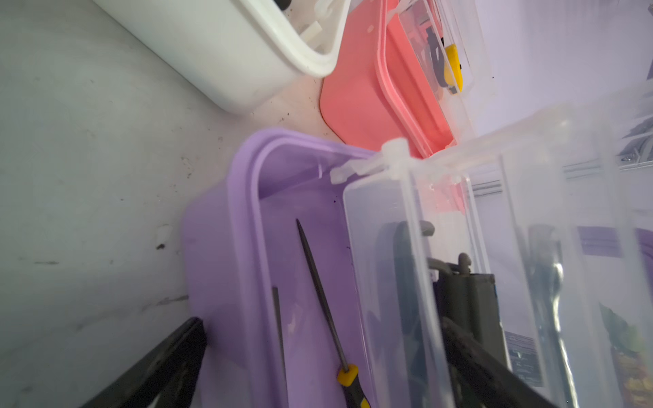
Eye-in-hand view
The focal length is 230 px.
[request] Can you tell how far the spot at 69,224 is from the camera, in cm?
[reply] 8.6 cm
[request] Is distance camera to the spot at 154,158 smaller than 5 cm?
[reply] nope
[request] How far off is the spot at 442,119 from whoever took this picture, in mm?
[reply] 345 mm
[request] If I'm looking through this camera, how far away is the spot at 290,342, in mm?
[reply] 148 mm
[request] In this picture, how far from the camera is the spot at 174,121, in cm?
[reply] 12.0 cm
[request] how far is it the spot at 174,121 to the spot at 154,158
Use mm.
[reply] 22 mm
